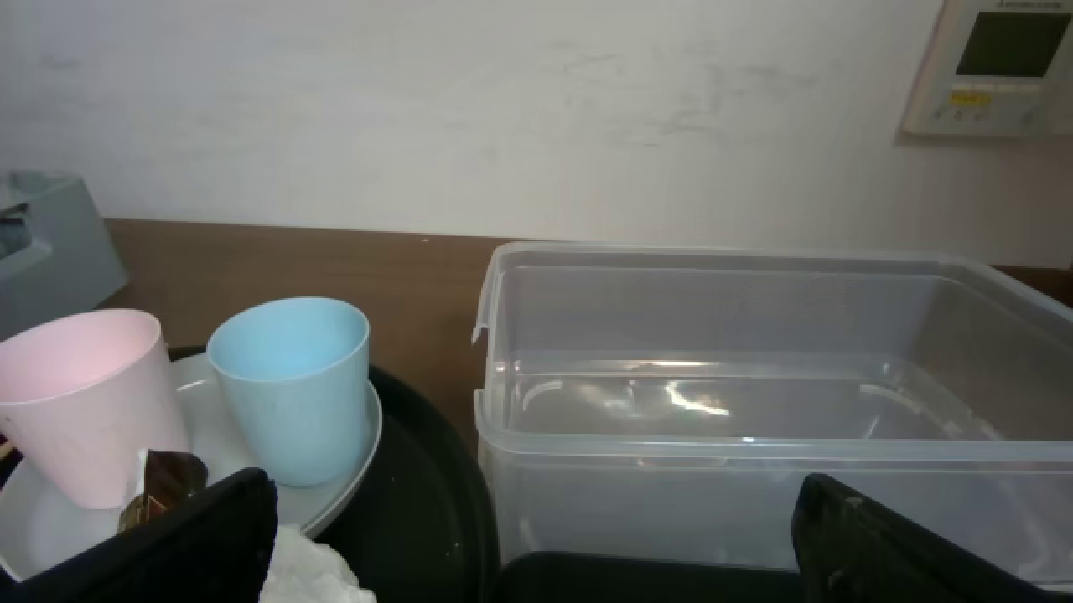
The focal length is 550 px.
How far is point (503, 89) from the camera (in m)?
0.55
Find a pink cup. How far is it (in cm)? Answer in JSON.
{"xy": [88, 387], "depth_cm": 23.5}
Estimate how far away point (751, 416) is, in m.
0.37
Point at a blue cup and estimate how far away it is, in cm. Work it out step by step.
Position in the image: (289, 349)
Edges: (288, 298), (288, 484)
Apparent size = 484 - 298 = 186 px
Actual size ≈ 9.9 cm
Distance = focal length * actual size / apparent size = 550 * 9.9 / 186 = 29.3 cm
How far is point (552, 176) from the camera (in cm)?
59.0
